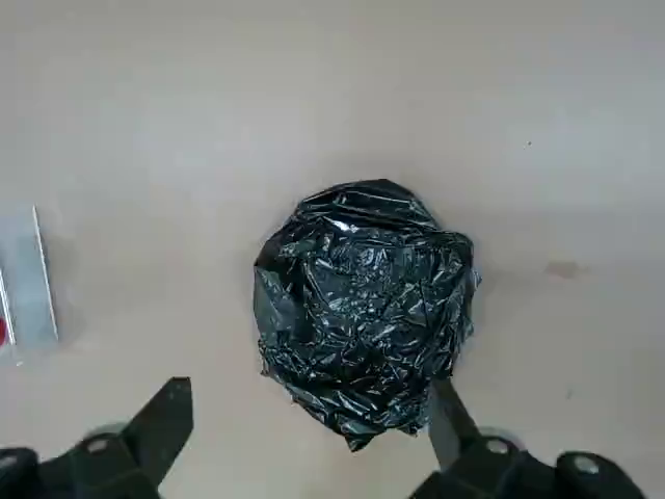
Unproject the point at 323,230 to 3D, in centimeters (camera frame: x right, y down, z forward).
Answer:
(-1.5, -3.5, 57.4)

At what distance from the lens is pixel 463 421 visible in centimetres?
10.9

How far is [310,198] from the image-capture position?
0.575 meters

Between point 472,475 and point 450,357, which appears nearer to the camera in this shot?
point 472,475

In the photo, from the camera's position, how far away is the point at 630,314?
2.006 feet

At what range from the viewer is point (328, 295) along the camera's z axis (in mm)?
620

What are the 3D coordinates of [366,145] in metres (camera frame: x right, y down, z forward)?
(0.046, -0.160, 0.584)

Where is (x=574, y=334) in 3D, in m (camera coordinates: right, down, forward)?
(0.373, 0.123, 0.622)

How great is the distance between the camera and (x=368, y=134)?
0.581 m

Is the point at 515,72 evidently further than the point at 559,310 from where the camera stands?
No

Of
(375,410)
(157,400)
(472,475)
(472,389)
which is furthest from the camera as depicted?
(472,389)

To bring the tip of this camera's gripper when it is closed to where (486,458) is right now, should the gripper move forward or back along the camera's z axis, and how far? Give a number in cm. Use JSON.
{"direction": "back", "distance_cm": 6.4}

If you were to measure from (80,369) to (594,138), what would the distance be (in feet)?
2.887

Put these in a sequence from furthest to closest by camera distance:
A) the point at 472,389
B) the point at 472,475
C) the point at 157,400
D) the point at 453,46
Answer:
1. the point at 472,389
2. the point at 453,46
3. the point at 157,400
4. the point at 472,475

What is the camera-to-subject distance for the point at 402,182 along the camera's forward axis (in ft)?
1.940

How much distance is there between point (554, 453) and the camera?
2.164ft

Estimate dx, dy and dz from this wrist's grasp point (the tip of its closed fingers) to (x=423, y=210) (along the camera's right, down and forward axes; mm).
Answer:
(133, -113, 407)

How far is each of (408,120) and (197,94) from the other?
308 mm

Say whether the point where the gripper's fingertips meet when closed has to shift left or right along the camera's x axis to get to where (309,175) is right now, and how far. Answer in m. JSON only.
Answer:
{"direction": "left", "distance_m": 0.029}

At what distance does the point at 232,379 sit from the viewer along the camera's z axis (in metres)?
0.662

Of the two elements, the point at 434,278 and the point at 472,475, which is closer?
the point at 472,475

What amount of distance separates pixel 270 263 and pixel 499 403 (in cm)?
43.2

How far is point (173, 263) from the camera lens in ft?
2.068

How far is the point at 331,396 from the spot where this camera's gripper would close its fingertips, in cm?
47.1

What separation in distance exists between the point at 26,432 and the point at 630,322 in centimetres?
101.7

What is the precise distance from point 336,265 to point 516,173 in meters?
0.296

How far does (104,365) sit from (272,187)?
16.29 inches
